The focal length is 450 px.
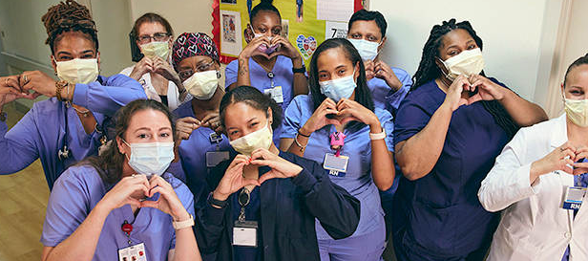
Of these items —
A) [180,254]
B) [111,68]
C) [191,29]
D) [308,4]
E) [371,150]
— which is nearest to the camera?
[180,254]

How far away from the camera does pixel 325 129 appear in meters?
2.22

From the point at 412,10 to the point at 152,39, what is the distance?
167cm

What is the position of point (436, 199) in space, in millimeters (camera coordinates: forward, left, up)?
(2133, -692, -333)

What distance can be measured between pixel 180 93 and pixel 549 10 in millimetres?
2067

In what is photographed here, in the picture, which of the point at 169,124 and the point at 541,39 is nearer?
the point at 169,124

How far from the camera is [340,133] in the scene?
2172 millimetres

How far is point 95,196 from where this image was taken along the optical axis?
1.81 m

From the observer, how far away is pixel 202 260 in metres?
1.92

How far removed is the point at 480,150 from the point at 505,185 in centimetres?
34

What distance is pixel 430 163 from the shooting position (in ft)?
6.62

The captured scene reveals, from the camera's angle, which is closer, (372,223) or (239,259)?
(239,259)

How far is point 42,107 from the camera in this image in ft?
7.46

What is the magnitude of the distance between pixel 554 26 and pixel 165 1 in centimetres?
363

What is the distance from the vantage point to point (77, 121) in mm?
2286

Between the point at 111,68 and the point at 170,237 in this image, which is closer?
the point at 170,237

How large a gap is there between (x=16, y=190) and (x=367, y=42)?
4.11 metres

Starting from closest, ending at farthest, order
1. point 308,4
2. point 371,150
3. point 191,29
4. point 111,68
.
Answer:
point 371,150 < point 308,4 < point 191,29 < point 111,68

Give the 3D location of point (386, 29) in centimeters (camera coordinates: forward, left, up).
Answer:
(280, -58, 64)

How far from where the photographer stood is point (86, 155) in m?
2.27

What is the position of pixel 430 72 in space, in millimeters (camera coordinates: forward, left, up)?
(2245, -695, 295)

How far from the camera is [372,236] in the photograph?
2211 millimetres

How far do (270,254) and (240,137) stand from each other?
1.65 feet
